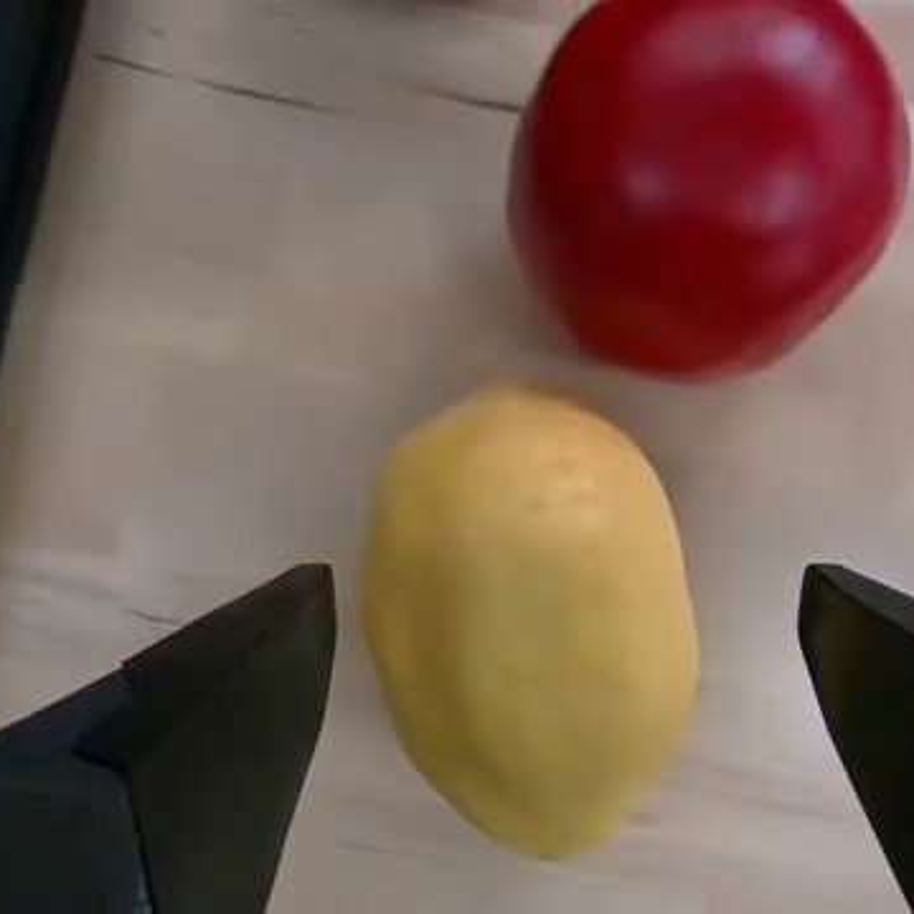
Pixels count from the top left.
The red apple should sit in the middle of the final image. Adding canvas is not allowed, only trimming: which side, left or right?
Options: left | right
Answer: left
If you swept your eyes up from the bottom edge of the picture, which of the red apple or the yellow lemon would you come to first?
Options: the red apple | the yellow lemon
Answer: the yellow lemon
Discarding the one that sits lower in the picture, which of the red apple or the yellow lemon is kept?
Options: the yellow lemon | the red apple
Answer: the red apple
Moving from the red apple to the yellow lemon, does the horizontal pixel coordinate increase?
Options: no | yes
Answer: no
